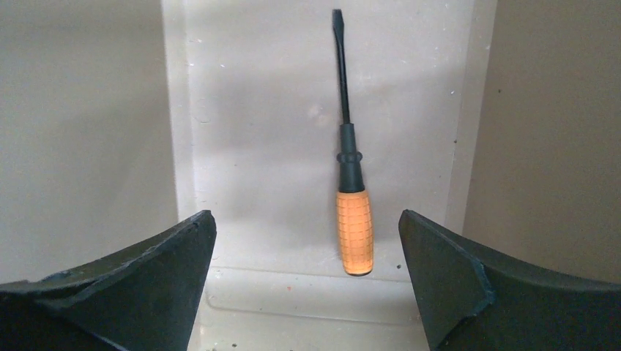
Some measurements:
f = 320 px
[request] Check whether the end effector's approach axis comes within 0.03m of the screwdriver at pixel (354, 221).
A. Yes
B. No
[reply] B
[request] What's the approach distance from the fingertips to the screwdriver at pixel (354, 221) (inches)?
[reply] 0.8in
